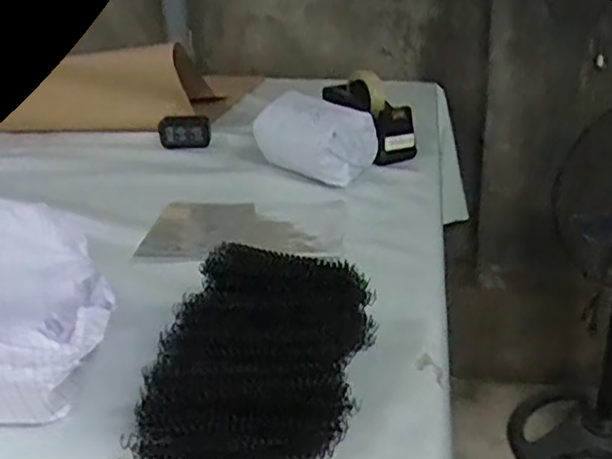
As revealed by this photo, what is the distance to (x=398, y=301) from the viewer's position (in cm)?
72.7

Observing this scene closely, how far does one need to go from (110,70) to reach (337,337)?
91.8cm

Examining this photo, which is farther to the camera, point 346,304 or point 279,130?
point 279,130

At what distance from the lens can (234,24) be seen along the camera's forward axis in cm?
181.0

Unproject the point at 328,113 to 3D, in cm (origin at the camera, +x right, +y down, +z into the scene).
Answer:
(3.6, -18.5, 105.3)

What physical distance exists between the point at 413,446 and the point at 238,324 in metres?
0.186

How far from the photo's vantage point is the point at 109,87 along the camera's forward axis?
4.326ft

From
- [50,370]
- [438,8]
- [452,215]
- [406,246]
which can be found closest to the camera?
[50,370]

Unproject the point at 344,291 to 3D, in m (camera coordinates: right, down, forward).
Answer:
(0.035, 0.057, 0.606)

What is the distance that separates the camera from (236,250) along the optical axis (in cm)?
69.0

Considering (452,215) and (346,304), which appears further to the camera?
(452,215)

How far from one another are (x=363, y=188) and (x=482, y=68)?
0.820 meters

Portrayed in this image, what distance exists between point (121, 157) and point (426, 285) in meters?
0.716

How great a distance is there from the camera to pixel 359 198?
101.3cm

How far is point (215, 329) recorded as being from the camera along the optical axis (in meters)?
0.602

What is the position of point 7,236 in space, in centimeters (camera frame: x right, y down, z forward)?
(-29.8, 0.7, 68.0)

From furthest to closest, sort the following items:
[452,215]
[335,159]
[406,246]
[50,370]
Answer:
[452,215], [335,159], [406,246], [50,370]

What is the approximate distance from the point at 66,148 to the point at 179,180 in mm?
290

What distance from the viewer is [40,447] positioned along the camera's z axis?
1.861 ft

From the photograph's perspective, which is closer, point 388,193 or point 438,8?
point 388,193

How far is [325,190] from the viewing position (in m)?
1.029

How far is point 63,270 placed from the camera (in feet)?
2.256

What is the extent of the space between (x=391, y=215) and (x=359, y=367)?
0.382m
